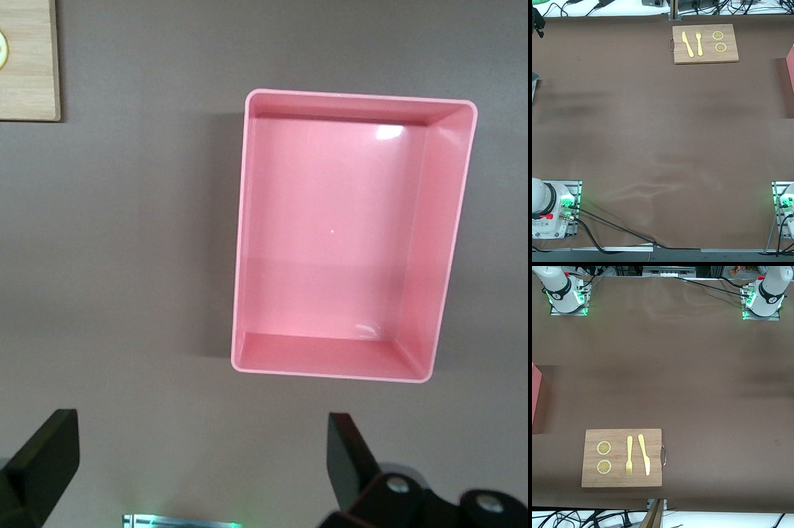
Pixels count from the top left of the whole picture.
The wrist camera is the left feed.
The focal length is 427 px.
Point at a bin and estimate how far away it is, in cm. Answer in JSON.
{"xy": [353, 248], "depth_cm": 57.3}
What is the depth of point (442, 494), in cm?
65.4
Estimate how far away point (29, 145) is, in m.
0.56
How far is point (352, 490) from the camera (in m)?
0.12
